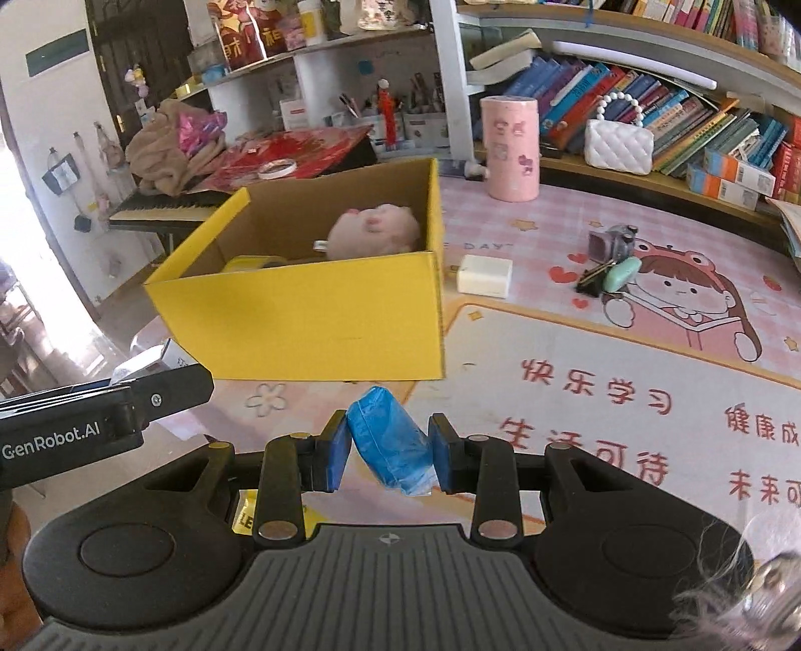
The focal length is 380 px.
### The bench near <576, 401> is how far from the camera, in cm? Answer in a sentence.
Looking through the camera, the bench near <576, 401> is about 26.3 centimetres away.

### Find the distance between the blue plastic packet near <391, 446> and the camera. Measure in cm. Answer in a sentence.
The blue plastic packet near <391, 446> appears at a camera distance of 12.4 centimetres.

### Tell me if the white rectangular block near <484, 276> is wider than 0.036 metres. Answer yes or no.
yes

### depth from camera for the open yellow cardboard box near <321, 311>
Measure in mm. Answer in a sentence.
From the lens, the open yellow cardboard box near <321, 311> is about 263 millimetres away.

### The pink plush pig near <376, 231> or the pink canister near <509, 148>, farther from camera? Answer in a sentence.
Of the pink plush pig near <376, 231> and the pink canister near <509, 148>, the more remote from the camera is the pink canister.

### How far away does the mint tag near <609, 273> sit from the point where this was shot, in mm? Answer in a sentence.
The mint tag near <609, 273> has a depth from the camera of 335 millimetres.

